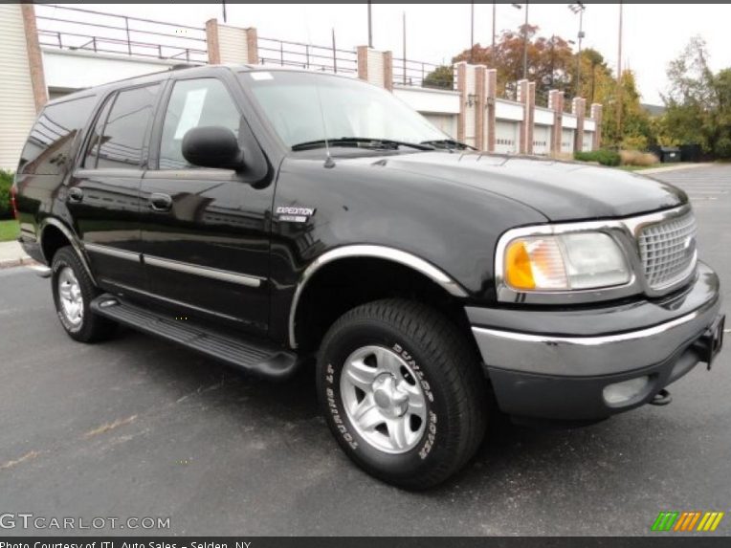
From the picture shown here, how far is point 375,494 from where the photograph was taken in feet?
8.71

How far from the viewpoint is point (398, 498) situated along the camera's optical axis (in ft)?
8.61

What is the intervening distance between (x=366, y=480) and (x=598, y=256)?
4.77ft

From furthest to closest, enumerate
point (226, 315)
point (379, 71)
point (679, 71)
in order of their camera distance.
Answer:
point (679, 71), point (379, 71), point (226, 315)

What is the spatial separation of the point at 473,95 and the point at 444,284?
38445mm

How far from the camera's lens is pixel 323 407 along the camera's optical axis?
114 inches

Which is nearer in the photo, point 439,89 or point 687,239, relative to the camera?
point 687,239

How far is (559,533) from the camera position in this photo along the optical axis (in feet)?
7.76

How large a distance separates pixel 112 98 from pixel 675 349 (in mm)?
3985

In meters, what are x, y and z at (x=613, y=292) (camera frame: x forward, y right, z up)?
(2.24, 0.94, -0.07)

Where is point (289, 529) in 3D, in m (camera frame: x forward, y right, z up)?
(2.43, -0.31, -1.05)

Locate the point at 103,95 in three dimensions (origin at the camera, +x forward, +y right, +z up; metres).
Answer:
(4.43, -1.96, 1.34)

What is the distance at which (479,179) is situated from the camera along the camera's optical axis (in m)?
2.51

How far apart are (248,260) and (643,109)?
7628 centimetres

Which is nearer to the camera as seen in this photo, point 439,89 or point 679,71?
point 439,89

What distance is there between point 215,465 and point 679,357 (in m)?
2.17

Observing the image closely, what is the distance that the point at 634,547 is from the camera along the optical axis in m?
2.28

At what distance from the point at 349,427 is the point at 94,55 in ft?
64.6

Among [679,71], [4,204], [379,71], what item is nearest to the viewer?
[4,204]

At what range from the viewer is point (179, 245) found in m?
3.44

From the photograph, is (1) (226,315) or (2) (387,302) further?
(1) (226,315)

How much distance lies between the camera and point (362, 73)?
99.8ft

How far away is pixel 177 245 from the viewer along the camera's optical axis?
11.3 feet
